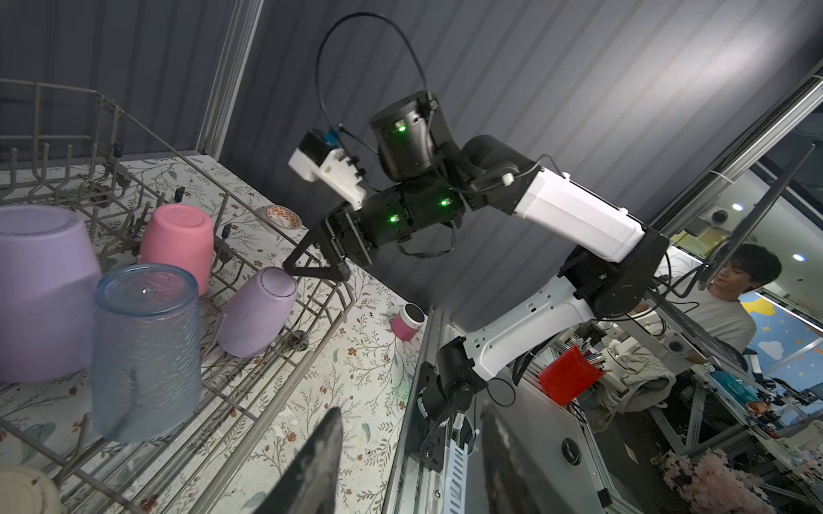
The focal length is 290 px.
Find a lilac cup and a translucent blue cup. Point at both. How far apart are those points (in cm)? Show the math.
Lilac cup: at (258, 309), depth ≈ 35.1 cm
Translucent blue cup: at (147, 313), depth ≈ 22.2 cm
Gap in the image plane ≈ 2.6 cm
Depth gap = 35.1 − 22.2 = 12.9 cm
Straight-line distance = √(gap in the image plane² + depth gap²) = √(2.6² + 12.9²) = 13.2 cm
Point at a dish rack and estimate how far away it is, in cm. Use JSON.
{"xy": [107, 475], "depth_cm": 27.3}
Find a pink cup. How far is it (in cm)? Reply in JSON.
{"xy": [178, 238], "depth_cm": 34.1}
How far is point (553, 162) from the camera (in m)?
0.64
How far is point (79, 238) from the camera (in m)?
0.25
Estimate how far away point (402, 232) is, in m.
0.34
